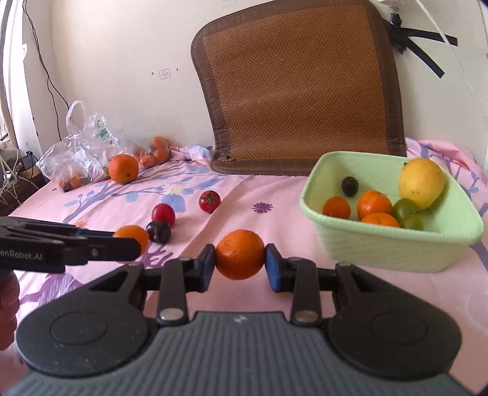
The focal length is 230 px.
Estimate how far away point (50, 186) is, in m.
0.535
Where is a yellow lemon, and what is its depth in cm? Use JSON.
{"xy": [421, 183], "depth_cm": 18.5}
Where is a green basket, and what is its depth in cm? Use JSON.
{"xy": [381, 244], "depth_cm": 14.2}
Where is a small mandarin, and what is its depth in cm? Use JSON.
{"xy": [239, 254], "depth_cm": 13.1}
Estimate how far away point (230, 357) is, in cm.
3.9
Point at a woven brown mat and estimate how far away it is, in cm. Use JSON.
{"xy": [298, 88], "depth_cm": 37.2}
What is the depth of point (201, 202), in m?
0.278
